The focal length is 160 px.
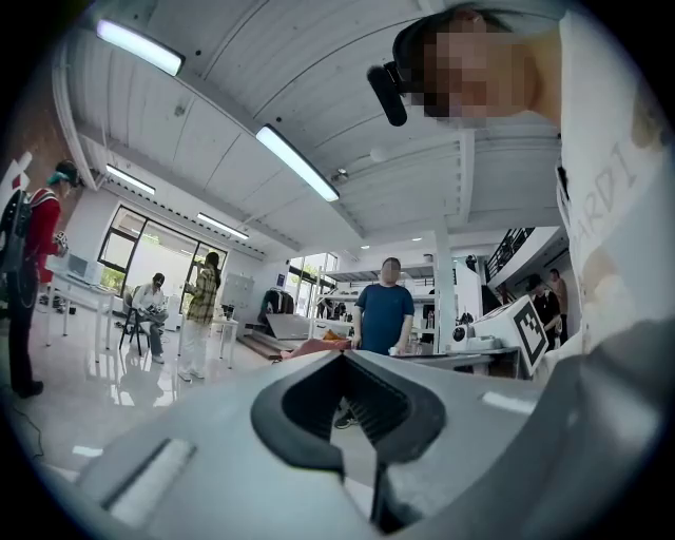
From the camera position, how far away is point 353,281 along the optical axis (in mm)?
3236

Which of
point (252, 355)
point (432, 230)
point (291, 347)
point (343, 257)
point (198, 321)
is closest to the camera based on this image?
point (198, 321)

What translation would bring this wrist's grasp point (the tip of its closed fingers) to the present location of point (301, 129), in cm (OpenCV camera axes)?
(-42.5, -160.5, 125.8)

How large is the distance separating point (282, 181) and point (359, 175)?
1.171m

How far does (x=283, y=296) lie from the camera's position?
18.114 ft

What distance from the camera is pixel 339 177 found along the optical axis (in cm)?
159.8

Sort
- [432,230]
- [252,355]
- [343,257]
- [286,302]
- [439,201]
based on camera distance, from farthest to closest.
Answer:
1. [343,257]
2. [286,302]
3. [252,355]
4. [432,230]
5. [439,201]

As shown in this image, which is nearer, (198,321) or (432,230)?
(198,321)

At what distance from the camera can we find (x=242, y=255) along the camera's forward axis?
472.9 centimetres

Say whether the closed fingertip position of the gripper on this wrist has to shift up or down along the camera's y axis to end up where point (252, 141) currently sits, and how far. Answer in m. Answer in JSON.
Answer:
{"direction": "up", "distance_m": 1.652}

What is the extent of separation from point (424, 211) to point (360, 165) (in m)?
1.372

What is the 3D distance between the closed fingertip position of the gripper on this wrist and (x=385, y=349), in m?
1.581

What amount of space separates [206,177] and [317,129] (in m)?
2.119

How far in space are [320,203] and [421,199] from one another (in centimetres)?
165.6

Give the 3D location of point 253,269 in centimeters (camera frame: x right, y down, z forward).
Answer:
(-291.9, -4.4, 502.4)

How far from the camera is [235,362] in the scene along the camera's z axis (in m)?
2.306

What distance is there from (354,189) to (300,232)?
190.9 cm

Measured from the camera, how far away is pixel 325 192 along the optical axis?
1.871 m

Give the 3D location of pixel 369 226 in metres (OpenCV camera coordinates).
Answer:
(0.609, -0.897, 3.089)

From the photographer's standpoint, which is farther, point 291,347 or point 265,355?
point 291,347

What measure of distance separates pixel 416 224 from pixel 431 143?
1494 mm

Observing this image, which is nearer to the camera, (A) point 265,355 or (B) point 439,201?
(B) point 439,201

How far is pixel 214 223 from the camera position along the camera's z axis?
2.683 meters

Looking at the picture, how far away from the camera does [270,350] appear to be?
3.246 meters

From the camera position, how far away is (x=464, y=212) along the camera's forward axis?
1.950 meters

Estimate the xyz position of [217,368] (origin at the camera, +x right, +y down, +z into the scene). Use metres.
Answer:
(-1.862, 1.504, 1.848)

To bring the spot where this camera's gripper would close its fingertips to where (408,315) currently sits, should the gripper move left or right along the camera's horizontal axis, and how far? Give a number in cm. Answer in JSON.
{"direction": "right", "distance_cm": 69.1}
